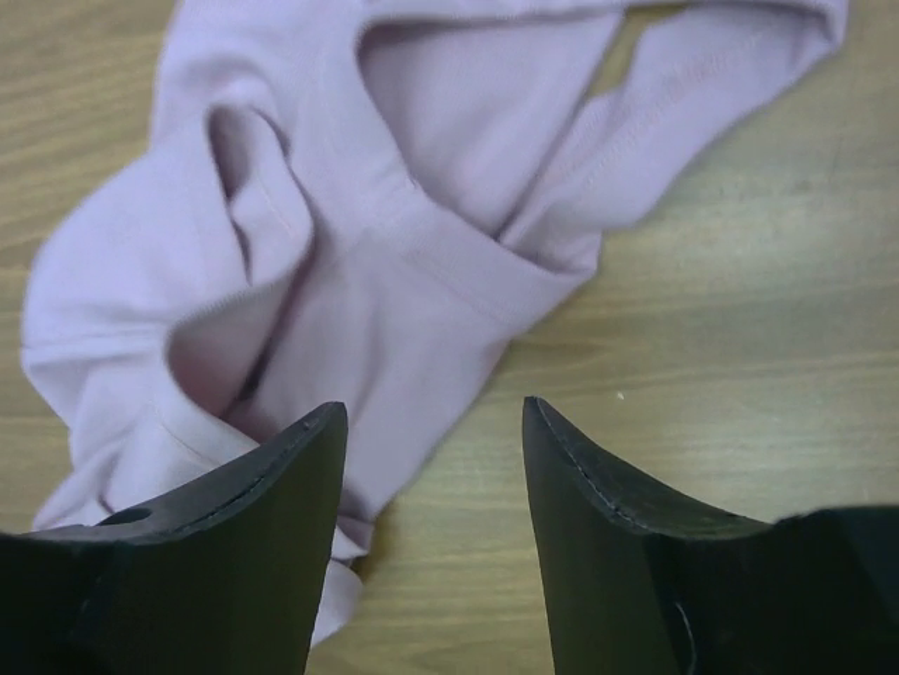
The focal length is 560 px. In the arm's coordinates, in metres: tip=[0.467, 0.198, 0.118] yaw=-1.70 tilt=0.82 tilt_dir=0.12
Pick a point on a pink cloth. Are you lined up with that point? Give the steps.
Pink cloth: pixel (375, 183)
Where the gripper would land if it went straight down: (492, 371)
Offset right in the image ≈ -0.046 m
Offset up in the image ≈ 0.078 m
Image right, in the arm's axes = (cos(yaw), sin(yaw)) = (cos(-1.70), sin(-1.70)) = (-0.129, -0.992)
Image up, in the arm's axes = (-sin(yaw), cos(yaw)) = (0.992, -0.129)
Move = offset right × image right + offset up × image up = -0.046 × (-0.129, -0.992) + 0.078 × (0.992, -0.129) = (0.083, 0.036) m
Target = tip + move = (0.467, 0.198) + (0.083, 0.036) = (0.550, 0.234) m
Distance to move = √(0.083² + 0.036²) = 0.090 m
Lined up (within 0.02 m)? 0.090 ≥ 0.02, so no
